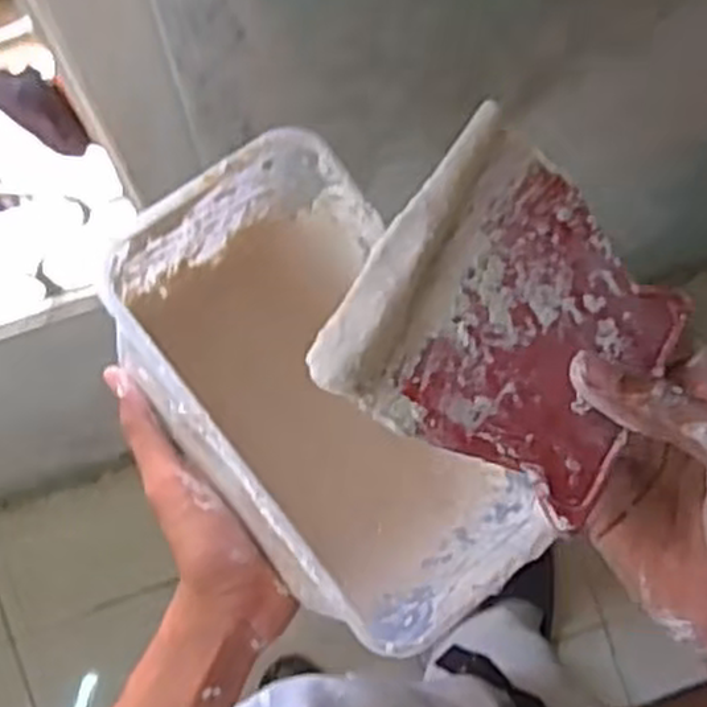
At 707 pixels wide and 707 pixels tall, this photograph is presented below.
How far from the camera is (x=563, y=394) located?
0.337 meters

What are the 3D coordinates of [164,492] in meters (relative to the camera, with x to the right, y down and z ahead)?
(-0.092, 0.067, 0.474)

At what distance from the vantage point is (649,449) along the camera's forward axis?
0.379 meters

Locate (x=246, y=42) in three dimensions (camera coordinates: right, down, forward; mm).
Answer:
(-59, -168, 562)

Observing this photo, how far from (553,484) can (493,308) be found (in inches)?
2.45

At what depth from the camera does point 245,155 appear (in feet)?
1.318

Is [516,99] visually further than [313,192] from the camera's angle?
Yes

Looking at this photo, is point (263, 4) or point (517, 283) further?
point (263, 4)

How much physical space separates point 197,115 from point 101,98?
0.070 meters

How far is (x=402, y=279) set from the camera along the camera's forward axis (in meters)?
0.320

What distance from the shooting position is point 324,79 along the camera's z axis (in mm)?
628

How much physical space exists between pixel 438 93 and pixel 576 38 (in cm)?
9.9

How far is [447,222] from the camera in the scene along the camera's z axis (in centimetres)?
33.7

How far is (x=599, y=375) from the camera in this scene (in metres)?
0.332

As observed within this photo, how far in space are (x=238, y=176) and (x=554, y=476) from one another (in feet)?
0.593

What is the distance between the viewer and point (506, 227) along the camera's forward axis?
1.142 feet

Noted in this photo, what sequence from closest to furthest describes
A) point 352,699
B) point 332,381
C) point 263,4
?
1. point 332,381
2. point 263,4
3. point 352,699

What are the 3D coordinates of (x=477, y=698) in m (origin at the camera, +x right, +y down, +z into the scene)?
(0.079, 0.218, 0.607)

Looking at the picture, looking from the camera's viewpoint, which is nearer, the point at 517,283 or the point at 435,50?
the point at 517,283

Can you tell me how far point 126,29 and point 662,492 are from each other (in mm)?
342

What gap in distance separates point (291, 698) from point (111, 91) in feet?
1.259

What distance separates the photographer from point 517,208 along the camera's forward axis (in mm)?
352

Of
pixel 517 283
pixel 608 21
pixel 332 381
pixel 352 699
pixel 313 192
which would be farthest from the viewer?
pixel 608 21
